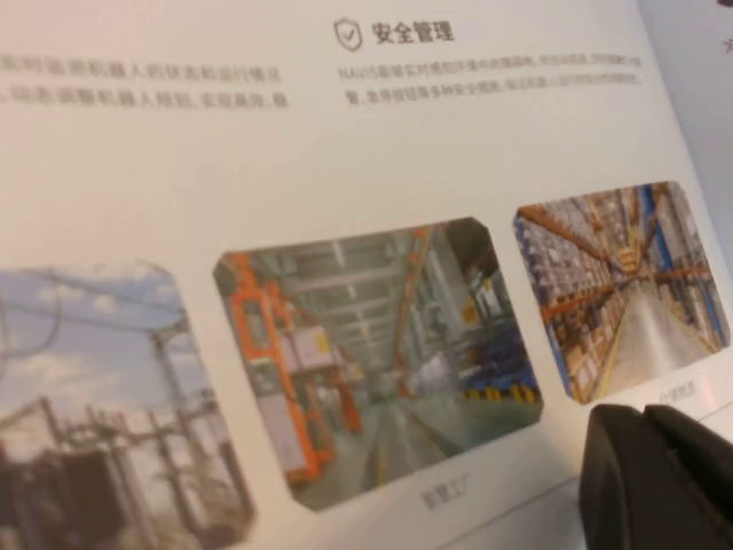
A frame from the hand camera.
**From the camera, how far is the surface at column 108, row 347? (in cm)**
10.3

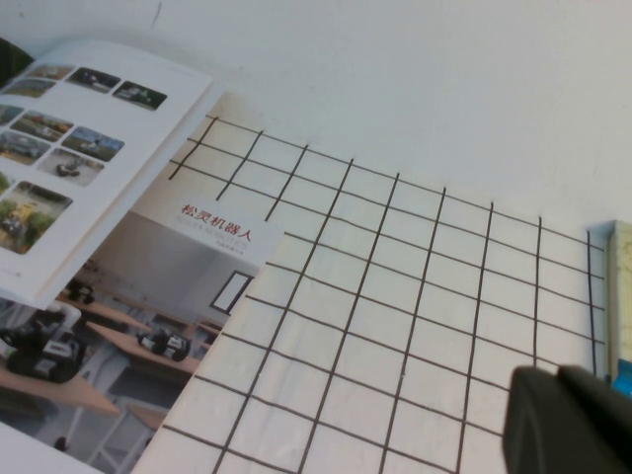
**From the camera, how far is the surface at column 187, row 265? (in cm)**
46.4

